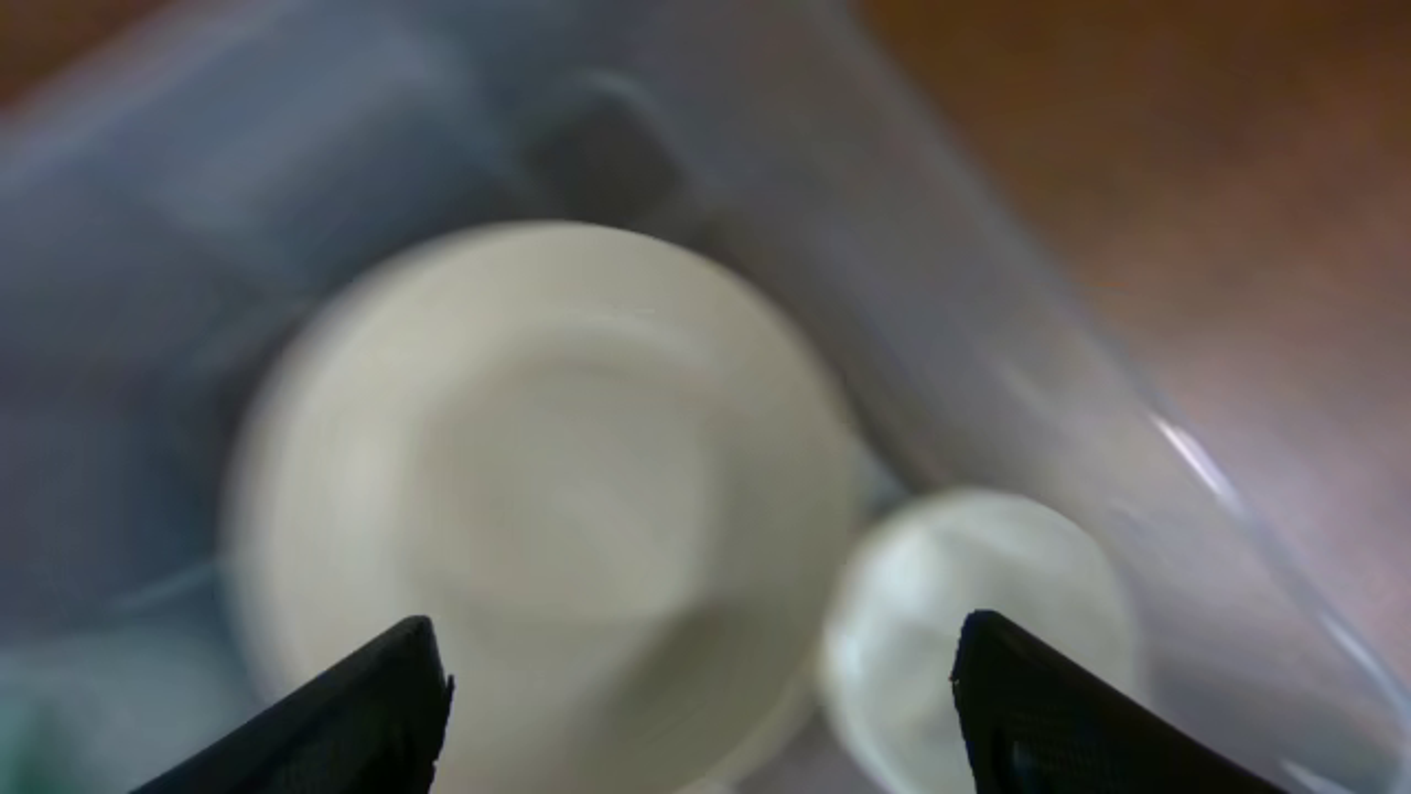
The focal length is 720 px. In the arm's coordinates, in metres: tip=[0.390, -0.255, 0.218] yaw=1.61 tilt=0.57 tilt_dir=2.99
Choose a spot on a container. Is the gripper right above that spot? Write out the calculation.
Container: at (292, 133)
Going straight down, the gripper lands at: (646, 531)
Offset right in the image ≈ -0.116 m
Offset up in the image ≈ 0.128 m
Image right, in the arm's axes = (cos(yaw), sin(yaw)) = (cos(1.61), sin(1.61)) = (-0.039, 0.999)
Image up, in the arm's axes = (-sin(yaw), cos(yaw)) = (-0.999, -0.039)
Move = offset right × image right + offset up × image up = -0.116 × (-0.039, 0.999) + 0.128 × (-0.999, -0.039) = (-0.123, -0.121) m
Goal = tip + move = (0.390, -0.255) + (-0.123, -0.121) = (0.267, -0.376) m
Length of the move = √((-0.123)² + (-0.121)²) = 0.173 m
Lined up (within 0.02 m)? 0.173 ≥ 0.02, so no
